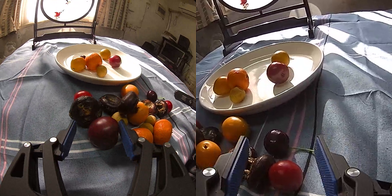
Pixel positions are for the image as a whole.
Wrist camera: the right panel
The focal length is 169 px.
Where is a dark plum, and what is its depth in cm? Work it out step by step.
Pixel: (276, 143)
Endpoints: (263, 144), (289, 144)
Size in pixels = 289 - 263 = 26 px
Real size: about 2.8 cm
Depth = focal length * real size / size in pixels = 169 * 2.8 / 26 = 18.2 cm
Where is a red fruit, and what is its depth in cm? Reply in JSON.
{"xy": [285, 175], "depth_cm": 13.1}
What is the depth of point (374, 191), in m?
0.07
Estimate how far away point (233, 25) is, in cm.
61.5
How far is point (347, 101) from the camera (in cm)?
22.0
